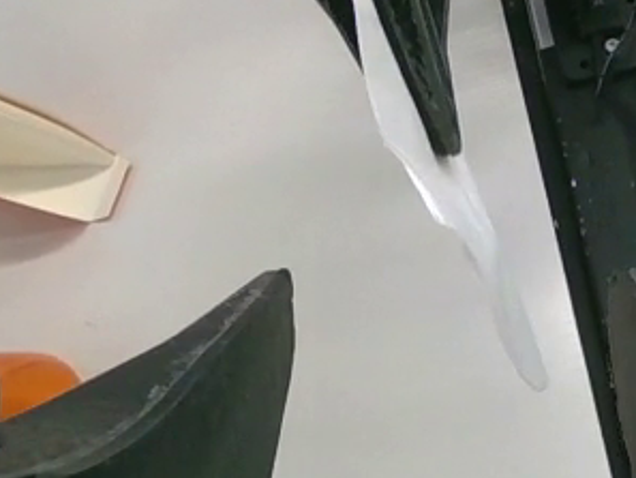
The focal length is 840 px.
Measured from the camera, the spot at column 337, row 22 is 181 mm away.
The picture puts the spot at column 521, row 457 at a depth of 468 mm.
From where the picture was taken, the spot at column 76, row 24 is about 679 mm away.
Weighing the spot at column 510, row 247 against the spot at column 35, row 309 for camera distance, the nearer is the spot at column 510, row 247.
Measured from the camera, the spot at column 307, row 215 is 560 mm away.
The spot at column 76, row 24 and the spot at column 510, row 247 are 390 mm apart.
